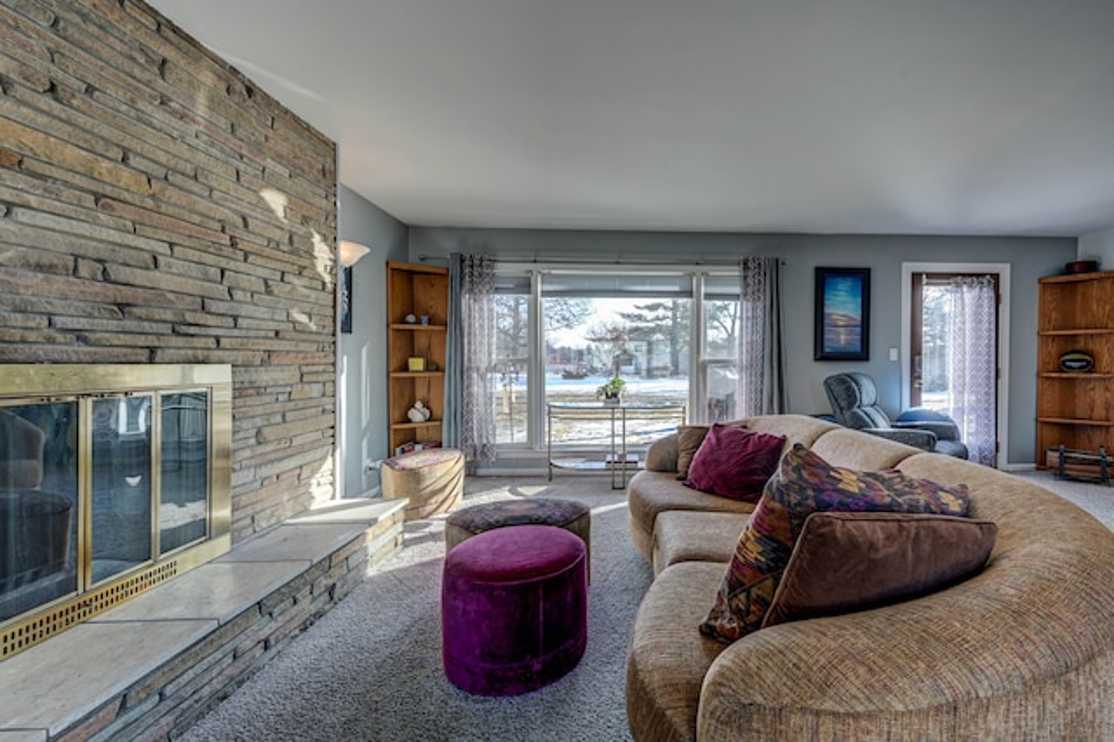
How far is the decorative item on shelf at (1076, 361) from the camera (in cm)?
473.0
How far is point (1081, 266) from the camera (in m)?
4.742
